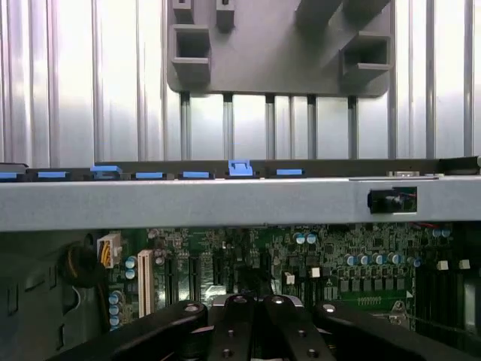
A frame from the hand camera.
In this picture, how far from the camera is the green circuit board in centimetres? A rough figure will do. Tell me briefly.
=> That's 27 centimeters.
